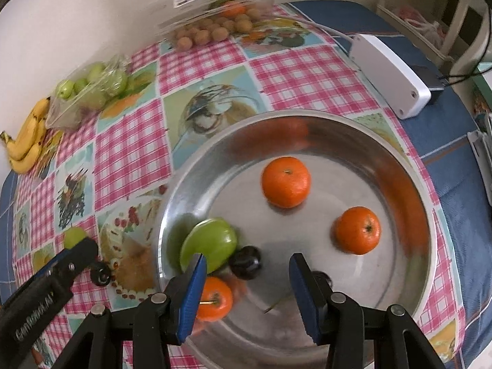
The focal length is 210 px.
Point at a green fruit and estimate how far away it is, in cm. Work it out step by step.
Location: (212, 237)
Edges: (189, 233), (224, 263)
Apparent size = √((224 − 189)² + (263 − 233)²) = 46 px
True size ≈ 3.5 cm
Distance = focal length × true size ÷ apparent size = 210 × 3.5 ÷ 46 = 16.0 cm
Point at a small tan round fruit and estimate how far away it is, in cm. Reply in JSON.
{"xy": [219, 33], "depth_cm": 24.0}
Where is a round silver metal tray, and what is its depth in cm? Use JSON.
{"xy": [265, 351], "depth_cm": 14.7}
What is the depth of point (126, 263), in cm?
19.3
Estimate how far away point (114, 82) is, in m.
0.231
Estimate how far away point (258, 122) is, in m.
0.166
